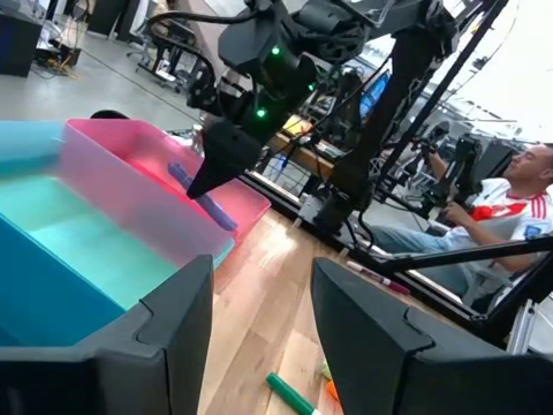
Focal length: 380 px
whats the distance to the green marker seen at column 285, row 391 from the gripper fingers
Report lengths in metres. Leave out the unit.

0.257

